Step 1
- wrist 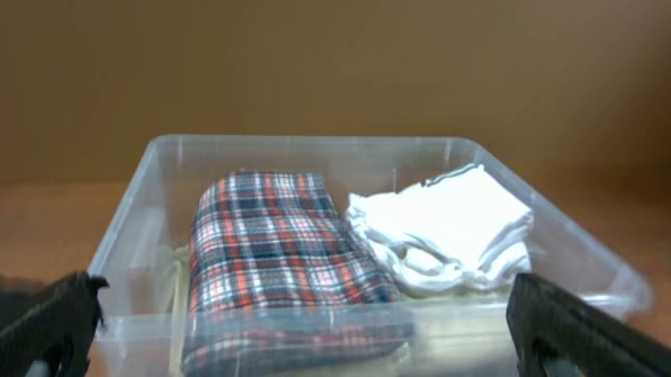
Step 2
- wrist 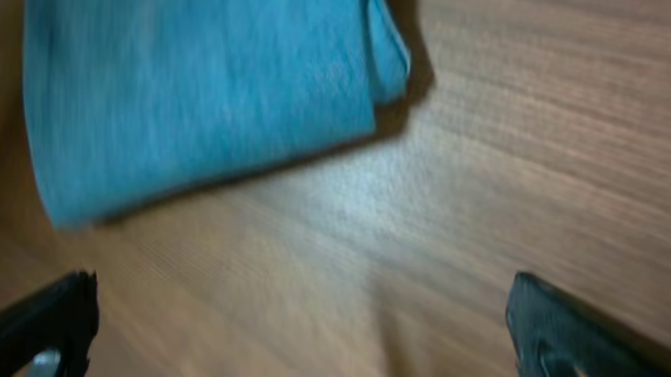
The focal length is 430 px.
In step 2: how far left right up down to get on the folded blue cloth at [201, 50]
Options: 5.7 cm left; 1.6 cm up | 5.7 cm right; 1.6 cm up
5.7 cm left; 1.6 cm up
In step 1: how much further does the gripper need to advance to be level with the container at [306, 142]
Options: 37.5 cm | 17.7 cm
37.5 cm
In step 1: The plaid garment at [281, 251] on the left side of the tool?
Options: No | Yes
Yes
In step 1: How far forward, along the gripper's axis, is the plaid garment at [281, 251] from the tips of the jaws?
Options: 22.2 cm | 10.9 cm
22.2 cm
